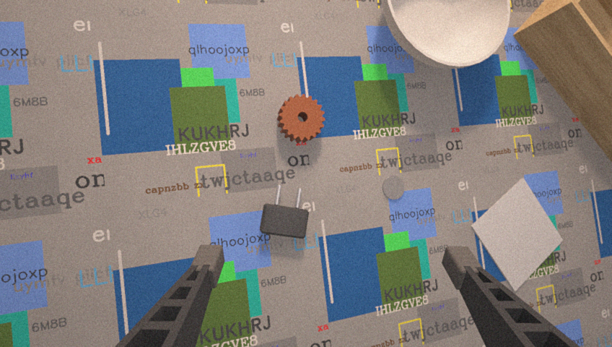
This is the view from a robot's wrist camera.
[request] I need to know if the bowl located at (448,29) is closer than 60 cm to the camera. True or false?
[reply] true
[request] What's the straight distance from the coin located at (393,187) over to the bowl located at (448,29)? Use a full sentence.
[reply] The 3D distance between the coin located at (393,187) and the bowl located at (448,29) comes to 18.6 cm.
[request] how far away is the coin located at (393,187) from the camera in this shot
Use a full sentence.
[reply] The coin located at (393,187) is at a depth of 30.6 cm.
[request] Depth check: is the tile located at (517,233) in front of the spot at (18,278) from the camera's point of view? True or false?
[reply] false
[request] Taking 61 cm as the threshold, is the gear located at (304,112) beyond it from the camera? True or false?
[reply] false
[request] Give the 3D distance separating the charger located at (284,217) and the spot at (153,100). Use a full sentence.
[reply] In the real scene, the charger located at (284,217) and the spot at (153,100) are separated by 15.1 cm, point to point.
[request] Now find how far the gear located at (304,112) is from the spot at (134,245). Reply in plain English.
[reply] Straight-line distance, the spot at (134,245) to the gear located at (304,112): 18.1 cm.
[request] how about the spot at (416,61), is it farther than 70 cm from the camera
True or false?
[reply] false
